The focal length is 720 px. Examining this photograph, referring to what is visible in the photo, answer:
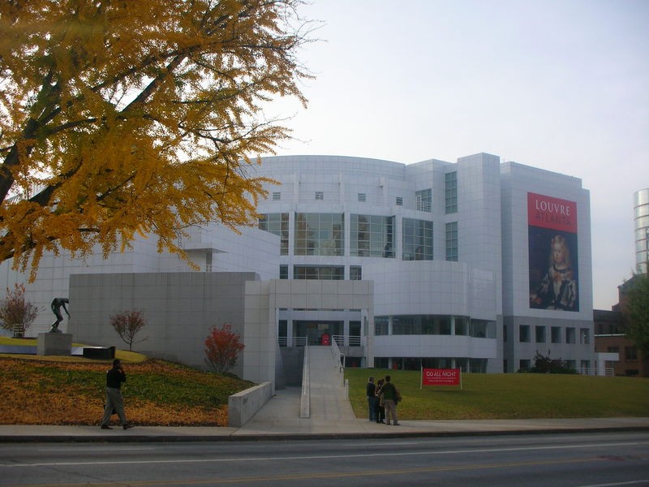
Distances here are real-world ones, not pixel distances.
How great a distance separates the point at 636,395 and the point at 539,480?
92.7 ft

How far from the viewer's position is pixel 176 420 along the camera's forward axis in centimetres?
2141

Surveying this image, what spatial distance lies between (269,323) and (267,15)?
28.3m

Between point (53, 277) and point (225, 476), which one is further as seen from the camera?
point (53, 277)

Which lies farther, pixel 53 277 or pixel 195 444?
pixel 53 277

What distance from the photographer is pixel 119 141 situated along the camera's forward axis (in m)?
12.6

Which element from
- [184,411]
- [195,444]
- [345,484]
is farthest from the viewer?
[184,411]

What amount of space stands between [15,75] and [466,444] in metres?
14.5

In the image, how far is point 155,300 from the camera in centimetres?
4306

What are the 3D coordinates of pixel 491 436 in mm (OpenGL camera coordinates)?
(5383, -6221, -23188)

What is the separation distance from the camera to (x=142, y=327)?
42.5 m

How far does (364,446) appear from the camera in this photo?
1856cm

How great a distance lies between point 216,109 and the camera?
13.9 meters

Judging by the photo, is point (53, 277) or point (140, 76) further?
point (53, 277)

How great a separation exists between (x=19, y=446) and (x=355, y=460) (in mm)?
7742

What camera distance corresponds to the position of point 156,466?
12.9m

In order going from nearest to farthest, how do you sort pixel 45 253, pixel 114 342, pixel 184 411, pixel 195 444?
pixel 195 444 → pixel 184 411 → pixel 114 342 → pixel 45 253

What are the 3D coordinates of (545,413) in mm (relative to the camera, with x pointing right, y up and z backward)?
(9235, -7100, -30000)

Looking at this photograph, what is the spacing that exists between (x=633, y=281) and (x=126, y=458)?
6310 cm

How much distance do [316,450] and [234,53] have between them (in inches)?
359

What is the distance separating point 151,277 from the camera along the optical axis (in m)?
43.4

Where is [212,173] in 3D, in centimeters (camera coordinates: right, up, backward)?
(-216, 135, -1381)

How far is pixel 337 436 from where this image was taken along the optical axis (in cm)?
2116
